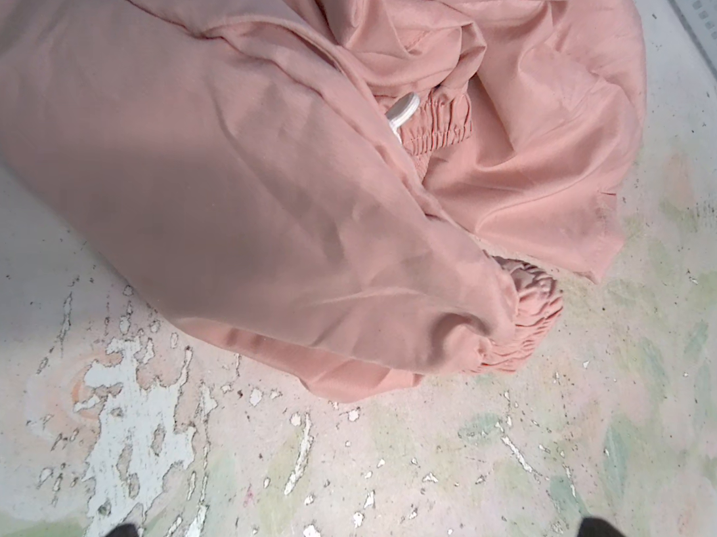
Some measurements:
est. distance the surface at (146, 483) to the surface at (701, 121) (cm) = 53.5
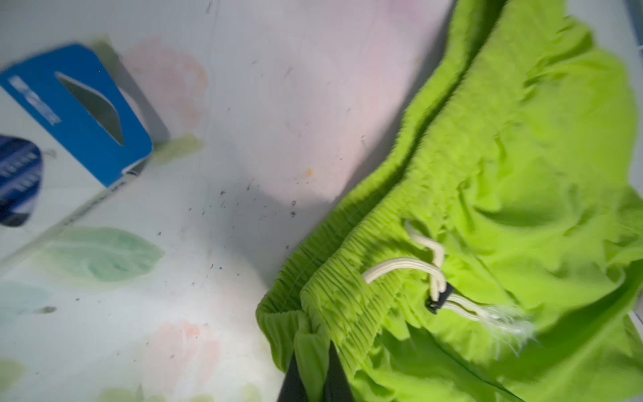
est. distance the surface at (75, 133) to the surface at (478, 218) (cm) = 24.0
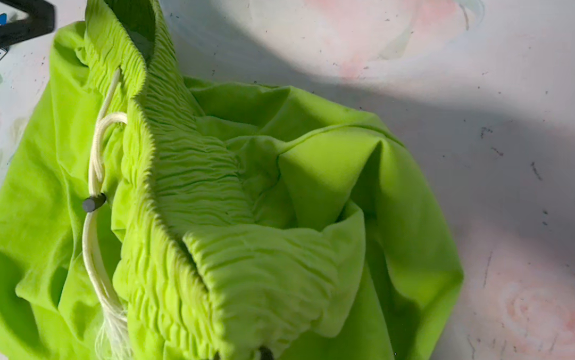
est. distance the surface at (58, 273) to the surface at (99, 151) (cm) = 10.0
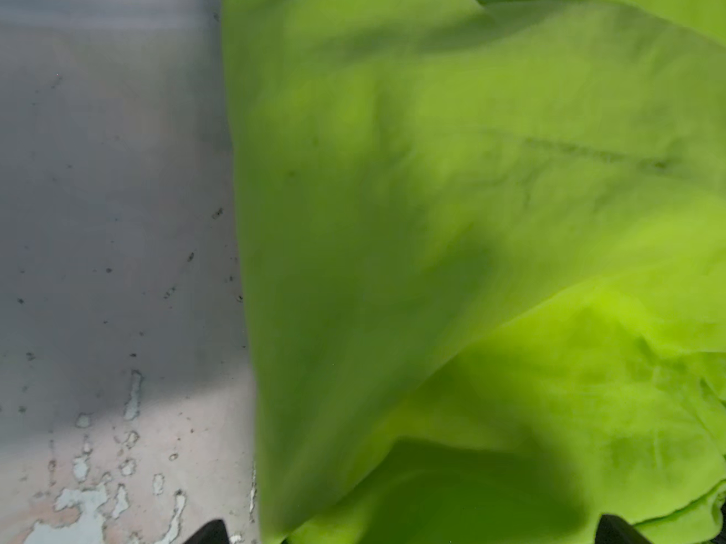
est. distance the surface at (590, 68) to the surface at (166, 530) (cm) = 21.6
